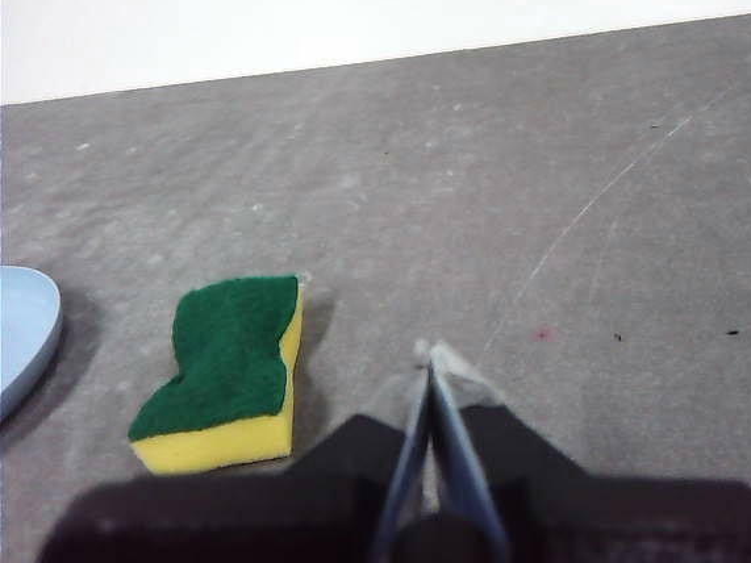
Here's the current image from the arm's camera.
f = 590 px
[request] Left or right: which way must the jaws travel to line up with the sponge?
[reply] Left, that's it.
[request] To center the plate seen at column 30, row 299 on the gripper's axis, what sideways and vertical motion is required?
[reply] Go 10.1 in to the left and 3.8 in down.
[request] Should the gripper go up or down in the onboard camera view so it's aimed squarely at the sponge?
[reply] Move down in the image.
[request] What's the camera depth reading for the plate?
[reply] That's 15.0 in.
